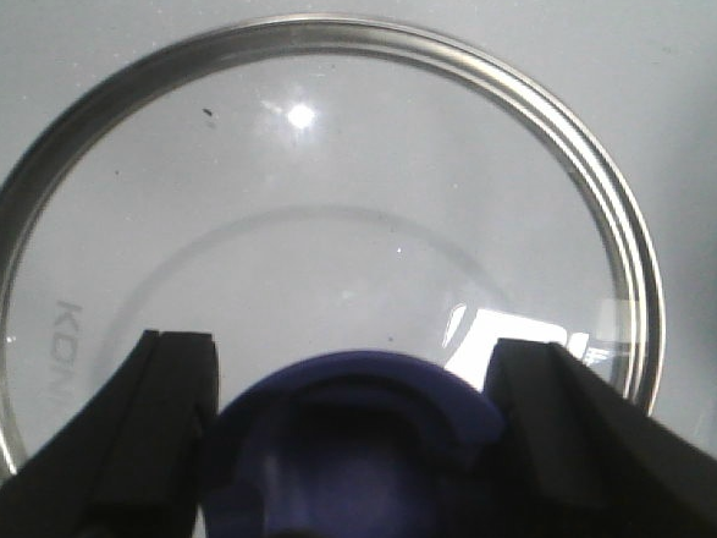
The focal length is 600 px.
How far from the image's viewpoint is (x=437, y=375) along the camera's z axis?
0.098 m

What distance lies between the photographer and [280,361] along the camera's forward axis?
22.8 cm

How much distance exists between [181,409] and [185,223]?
0.446ft

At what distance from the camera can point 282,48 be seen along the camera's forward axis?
0.186 meters

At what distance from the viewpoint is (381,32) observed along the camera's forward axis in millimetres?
181

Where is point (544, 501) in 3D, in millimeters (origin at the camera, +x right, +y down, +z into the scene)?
(24, 30, 81)

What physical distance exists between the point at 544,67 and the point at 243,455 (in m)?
0.174

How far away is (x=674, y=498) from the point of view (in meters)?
0.071

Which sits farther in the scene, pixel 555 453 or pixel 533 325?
pixel 533 325

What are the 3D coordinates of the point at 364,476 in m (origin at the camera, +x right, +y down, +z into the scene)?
(0.001, 0.036, 0.105)

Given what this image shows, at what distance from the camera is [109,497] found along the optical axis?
0.073 m

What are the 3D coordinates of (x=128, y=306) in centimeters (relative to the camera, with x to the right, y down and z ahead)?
(-8.3, 1.3, 21.7)

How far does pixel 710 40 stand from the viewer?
0.708 ft

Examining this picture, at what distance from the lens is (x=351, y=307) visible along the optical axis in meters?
0.226

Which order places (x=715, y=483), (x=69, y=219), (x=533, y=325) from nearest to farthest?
(x=715, y=483) < (x=69, y=219) < (x=533, y=325)

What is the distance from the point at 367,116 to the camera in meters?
0.211

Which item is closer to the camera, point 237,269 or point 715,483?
point 715,483

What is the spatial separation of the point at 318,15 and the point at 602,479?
158mm

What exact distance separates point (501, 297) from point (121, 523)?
0.583ft

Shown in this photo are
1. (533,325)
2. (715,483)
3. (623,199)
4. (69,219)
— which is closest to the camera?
(715,483)

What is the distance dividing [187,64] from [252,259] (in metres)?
0.072

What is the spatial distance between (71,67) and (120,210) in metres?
0.050

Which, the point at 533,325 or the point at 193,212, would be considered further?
the point at 533,325
